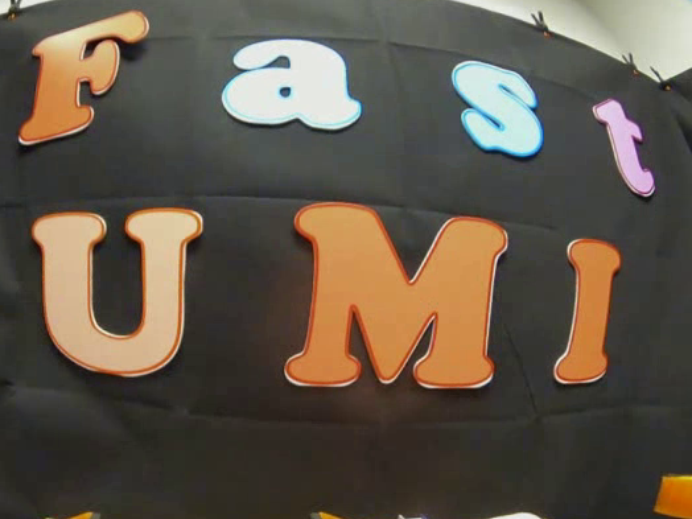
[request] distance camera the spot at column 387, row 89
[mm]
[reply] 382 millimetres or so.
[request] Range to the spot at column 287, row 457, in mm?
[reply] Its depth is about 334 millimetres.
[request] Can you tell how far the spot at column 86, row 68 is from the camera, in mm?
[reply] Around 302 millimetres.
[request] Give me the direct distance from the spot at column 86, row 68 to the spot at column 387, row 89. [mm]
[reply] Roughly 280 millimetres.
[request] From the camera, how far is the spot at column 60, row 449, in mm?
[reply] Somewhere near 286 millimetres.
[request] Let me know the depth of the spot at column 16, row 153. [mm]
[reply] Somewhere near 297 millimetres.
